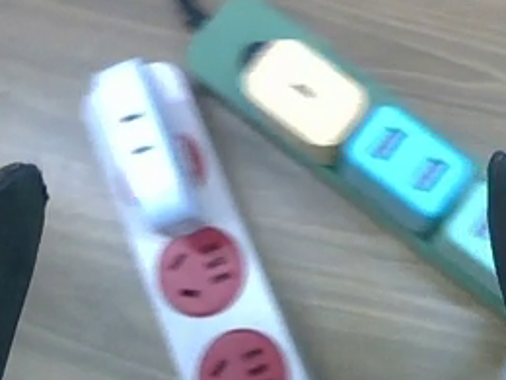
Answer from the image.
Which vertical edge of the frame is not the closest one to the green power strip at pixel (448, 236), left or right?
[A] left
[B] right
[A]

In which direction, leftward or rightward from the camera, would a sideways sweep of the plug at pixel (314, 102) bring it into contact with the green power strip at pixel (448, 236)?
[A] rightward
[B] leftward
[A]

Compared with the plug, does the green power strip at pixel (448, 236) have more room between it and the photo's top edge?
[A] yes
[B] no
[A]

